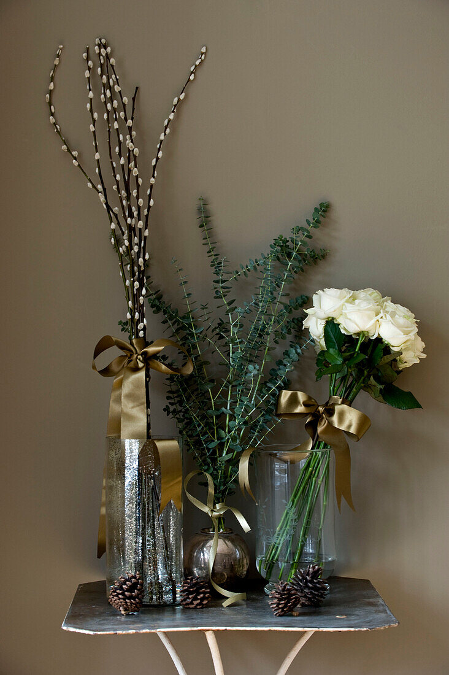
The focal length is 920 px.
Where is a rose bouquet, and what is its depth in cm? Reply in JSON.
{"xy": [351, 369], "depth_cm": 139.5}
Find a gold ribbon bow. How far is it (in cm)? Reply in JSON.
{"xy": [136, 412], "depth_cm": 137.3}
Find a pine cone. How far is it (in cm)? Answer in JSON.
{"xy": [310, 586], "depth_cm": 132.0}
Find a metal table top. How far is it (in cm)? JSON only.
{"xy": [238, 617], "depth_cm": 129.3}
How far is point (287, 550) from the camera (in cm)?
138.4
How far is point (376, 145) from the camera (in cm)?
156.1
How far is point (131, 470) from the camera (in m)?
1.360
